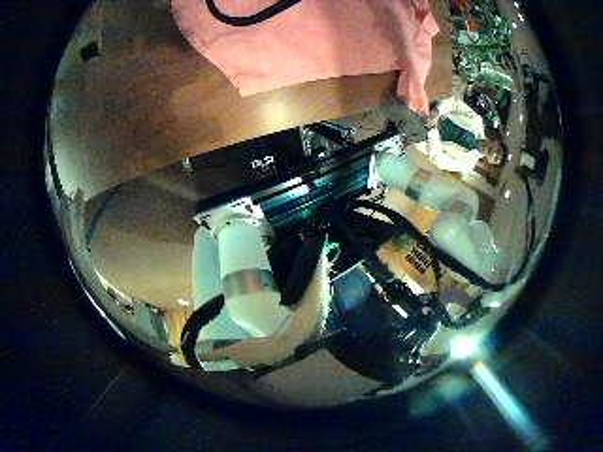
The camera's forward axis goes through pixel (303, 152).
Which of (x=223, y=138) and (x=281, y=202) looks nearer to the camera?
(x=223, y=138)

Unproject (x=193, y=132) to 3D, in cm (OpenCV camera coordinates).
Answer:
(-13.4, -2.4, 14.5)

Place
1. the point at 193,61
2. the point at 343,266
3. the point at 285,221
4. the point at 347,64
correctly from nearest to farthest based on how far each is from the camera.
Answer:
the point at 193,61
the point at 347,64
the point at 343,266
the point at 285,221

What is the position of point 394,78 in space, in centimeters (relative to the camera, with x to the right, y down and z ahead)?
(19.7, -16.1, 25.2)

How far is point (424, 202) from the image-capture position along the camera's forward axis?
0.27 m

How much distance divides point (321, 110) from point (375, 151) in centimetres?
26.0

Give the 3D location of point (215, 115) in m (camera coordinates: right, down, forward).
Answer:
(-0.105, -0.044, 0.151)

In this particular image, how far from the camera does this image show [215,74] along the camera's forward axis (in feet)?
0.43

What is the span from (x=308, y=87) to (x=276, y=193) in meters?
0.23

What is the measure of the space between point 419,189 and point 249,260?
1.299 feet

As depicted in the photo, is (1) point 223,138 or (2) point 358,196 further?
(2) point 358,196

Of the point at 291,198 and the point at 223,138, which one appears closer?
the point at 223,138

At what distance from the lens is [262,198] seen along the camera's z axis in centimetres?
29.5

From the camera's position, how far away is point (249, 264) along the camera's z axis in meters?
0.18

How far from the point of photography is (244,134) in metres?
0.17

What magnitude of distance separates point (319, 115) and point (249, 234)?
0.851 ft

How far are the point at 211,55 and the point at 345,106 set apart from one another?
20.5cm

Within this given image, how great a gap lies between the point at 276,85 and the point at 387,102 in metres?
0.23

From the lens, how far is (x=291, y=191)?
1.030 ft

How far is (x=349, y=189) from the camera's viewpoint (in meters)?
0.41

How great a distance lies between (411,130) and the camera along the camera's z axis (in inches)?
31.81

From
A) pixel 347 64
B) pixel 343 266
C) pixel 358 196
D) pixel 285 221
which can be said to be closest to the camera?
pixel 347 64

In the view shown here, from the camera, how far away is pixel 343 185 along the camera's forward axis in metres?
0.39
